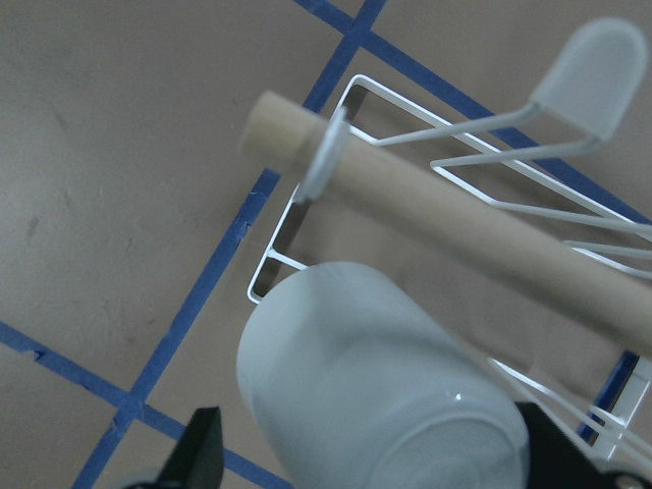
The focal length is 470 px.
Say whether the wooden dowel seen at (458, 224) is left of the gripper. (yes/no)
No.

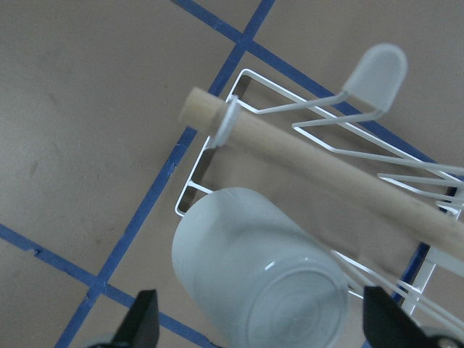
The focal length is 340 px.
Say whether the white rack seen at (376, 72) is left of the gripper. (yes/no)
No.

